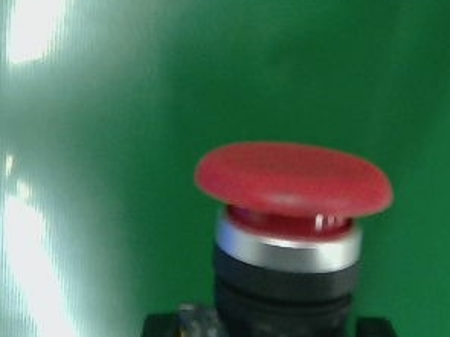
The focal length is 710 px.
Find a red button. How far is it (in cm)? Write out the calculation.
Position in the image: (292, 179)
Edge pixels: (195, 170), (391, 189)
Size in the image = √((391 − 195)² + (189 − 170)²) = 197 px
True size ≈ 3.8 cm
Distance from the camera = focal length × true size / size in the image = 710 × 3.8 / 197 = 13.7 cm
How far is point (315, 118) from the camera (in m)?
0.21
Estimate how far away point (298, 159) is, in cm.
14.4
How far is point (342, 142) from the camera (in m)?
0.21
